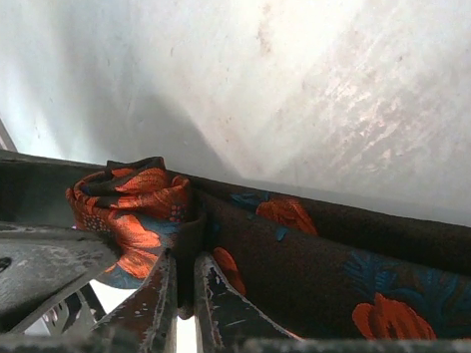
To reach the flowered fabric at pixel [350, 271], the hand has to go right.
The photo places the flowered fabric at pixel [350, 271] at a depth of 9.9 cm.
